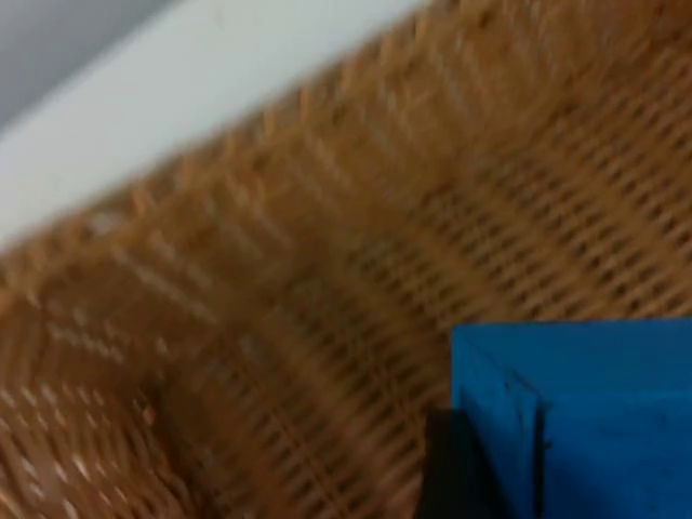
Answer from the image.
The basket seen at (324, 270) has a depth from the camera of 201 mm.
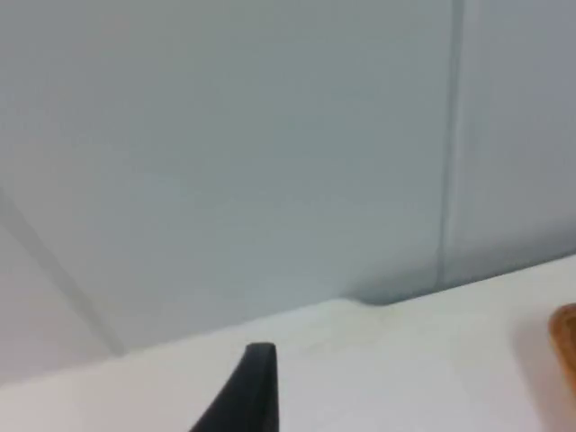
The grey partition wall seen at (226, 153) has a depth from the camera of 471 mm.
